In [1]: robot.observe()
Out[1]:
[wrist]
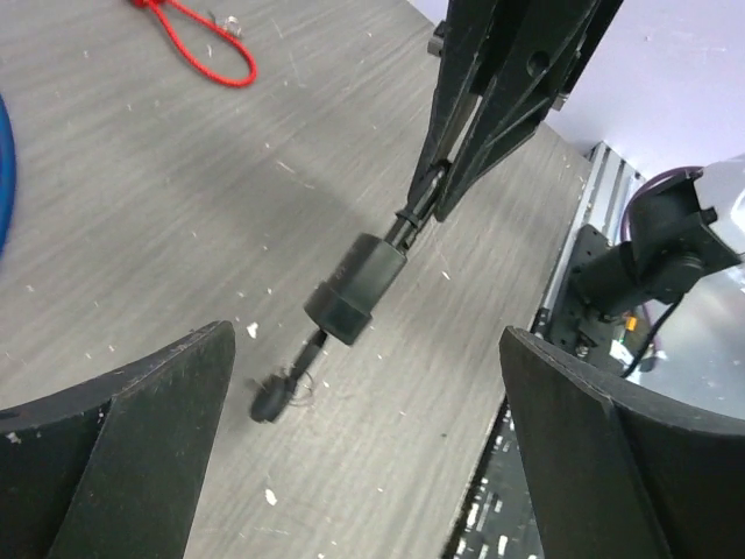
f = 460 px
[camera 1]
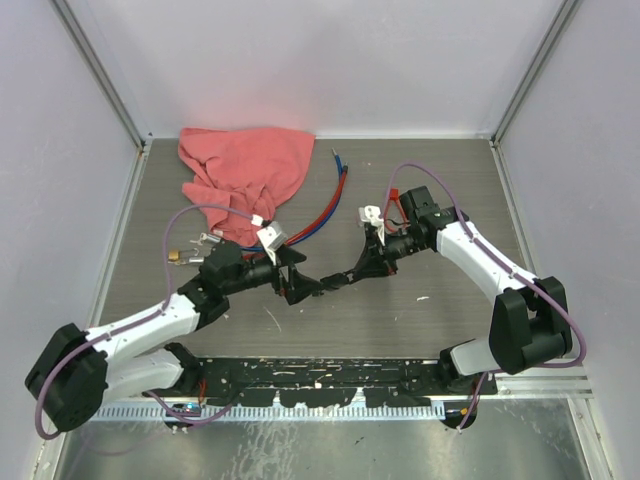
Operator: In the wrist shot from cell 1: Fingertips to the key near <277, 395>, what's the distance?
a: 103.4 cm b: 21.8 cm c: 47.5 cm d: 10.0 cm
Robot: d
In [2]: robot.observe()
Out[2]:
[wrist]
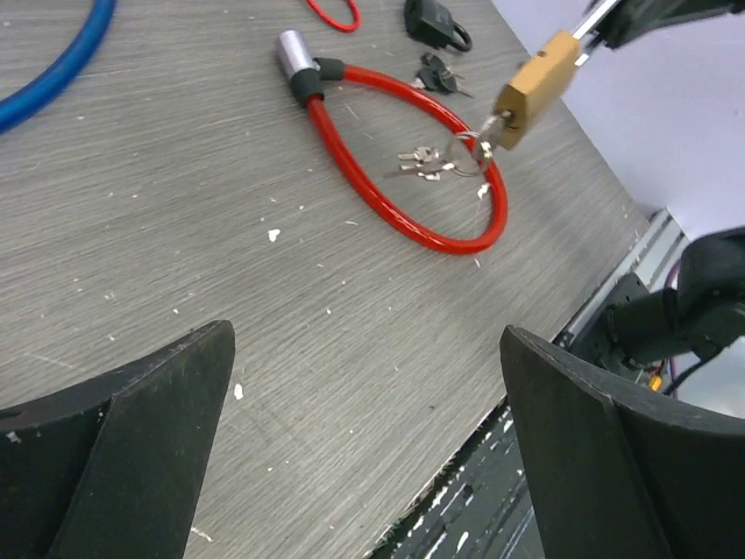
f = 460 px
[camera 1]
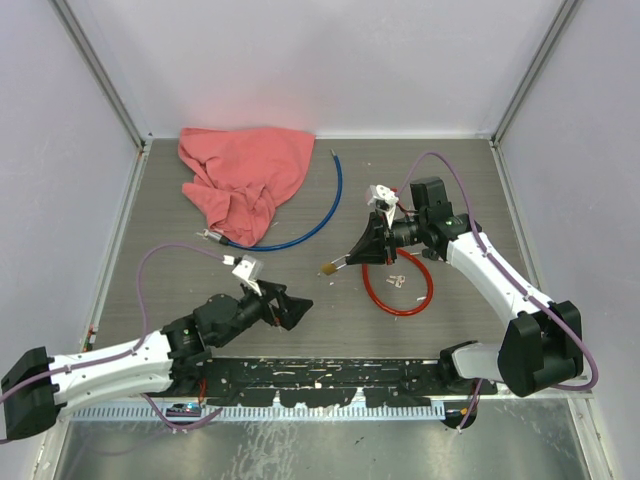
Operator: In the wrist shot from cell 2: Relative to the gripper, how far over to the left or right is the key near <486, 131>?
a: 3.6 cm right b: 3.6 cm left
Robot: a
